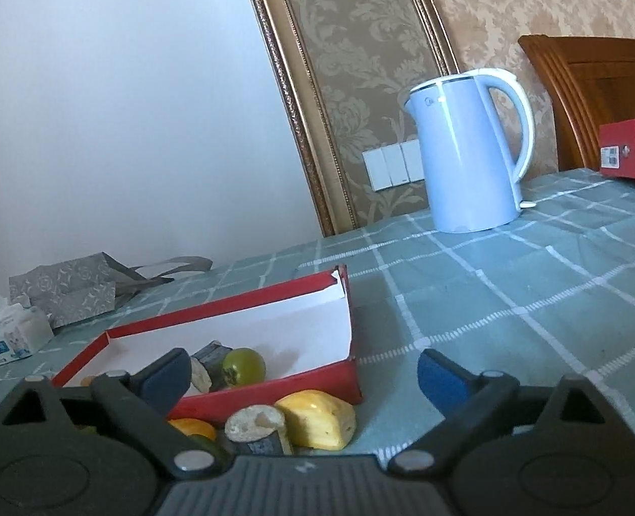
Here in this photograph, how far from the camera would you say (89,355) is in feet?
1.250

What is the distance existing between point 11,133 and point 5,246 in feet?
1.214

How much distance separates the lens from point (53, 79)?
81.1 cm

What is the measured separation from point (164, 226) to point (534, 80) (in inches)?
41.33

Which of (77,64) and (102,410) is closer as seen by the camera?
(102,410)

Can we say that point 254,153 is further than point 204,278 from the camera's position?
Yes

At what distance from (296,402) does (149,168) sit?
85.8 centimetres

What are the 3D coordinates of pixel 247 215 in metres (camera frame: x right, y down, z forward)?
(-0.172, -0.105, 0.909)

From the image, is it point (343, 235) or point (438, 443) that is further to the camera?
point (343, 235)

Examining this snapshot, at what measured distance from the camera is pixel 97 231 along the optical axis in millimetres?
913

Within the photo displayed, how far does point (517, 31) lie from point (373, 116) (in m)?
0.508

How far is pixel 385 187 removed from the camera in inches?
31.81

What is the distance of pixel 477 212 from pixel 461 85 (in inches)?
7.36

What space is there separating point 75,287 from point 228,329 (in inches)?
17.58

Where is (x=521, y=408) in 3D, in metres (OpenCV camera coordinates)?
(0.050, 0.036, 0.076)

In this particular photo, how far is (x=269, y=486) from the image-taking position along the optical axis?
0.163 ft

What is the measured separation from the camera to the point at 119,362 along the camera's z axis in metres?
0.392

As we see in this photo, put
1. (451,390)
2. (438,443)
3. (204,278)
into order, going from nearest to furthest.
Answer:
(438,443)
(451,390)
(204,278)

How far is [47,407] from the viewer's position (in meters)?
0.061

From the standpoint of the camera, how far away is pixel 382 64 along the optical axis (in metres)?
0.750

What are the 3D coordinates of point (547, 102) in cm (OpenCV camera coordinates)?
(61.7, -41.6, 80.6)

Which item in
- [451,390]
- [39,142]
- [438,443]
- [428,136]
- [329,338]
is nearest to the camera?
[438,443]

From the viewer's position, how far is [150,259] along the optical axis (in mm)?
930
